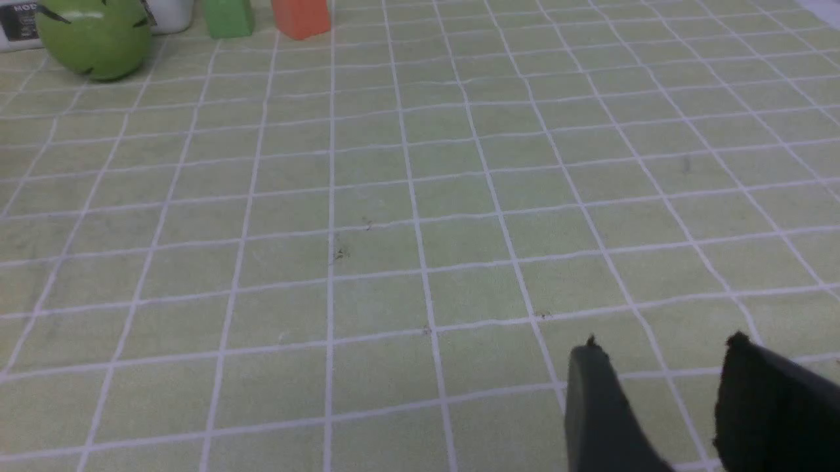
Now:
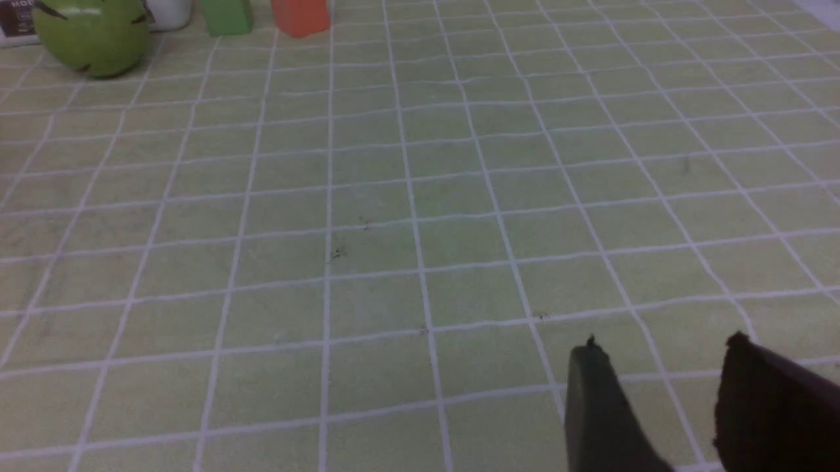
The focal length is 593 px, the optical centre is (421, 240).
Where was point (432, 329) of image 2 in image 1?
[435, 329]
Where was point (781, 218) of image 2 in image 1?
[782, 216]
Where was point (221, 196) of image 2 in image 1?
[224, 198]
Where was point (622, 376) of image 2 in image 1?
[622, 375]
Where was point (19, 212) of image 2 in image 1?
[24, 215]
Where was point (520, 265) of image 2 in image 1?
[521, 264]
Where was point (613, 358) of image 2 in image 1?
[614, 358]
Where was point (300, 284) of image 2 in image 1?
[304, 285]
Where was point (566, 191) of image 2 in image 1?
[567, 190]
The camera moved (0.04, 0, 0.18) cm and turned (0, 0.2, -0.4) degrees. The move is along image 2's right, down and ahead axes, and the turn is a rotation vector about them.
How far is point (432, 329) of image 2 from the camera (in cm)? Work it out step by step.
Match in image 1: (435, 329)
Lens distortion: small
Corrected for the turn = (435, 329) rotated by (0, -0.2, 0.4) degrees = (432, 329)
Shift in x = 432 − 432 = 0 px, too small to triangulate
Depth by eye ≈ 28.2 cm
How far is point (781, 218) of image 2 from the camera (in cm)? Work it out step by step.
Match in image 1: (782, 216)
Lens distortion: small
Corrected for the turn = (782, 216) rotated by (0, -0.2, 0.4) degrees = (779, 219)
Shift in x = 779 − 781 = -2 px, too small to triangulate
Depth by eye ≈ 32.7 cm
